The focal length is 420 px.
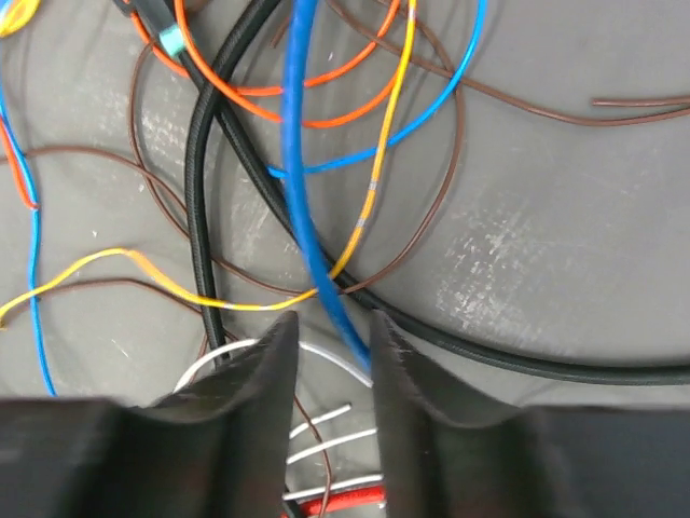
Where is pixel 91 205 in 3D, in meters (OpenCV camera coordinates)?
(-0.094, -0.021, 0.154)

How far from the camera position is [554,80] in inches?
4.90

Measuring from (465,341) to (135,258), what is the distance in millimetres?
126

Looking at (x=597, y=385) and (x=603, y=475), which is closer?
(x=603, y=475)

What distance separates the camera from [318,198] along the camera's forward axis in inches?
5.63

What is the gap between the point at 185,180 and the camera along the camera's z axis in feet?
0.45

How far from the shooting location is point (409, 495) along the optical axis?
0.218 feet

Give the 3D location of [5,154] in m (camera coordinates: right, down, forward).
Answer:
(-0.124, -0.039, 0.153)

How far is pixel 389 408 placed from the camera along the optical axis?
3.28 inches

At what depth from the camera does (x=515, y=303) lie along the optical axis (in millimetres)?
145

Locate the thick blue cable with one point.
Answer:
[292,160]

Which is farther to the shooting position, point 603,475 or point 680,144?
point 680,144

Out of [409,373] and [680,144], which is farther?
[680,144]

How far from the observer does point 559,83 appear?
0.408 feet

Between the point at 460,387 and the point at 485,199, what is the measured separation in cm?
7.4

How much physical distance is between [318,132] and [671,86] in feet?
0.34

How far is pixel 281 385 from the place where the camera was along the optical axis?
0.09m

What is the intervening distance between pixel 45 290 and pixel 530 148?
188 mm
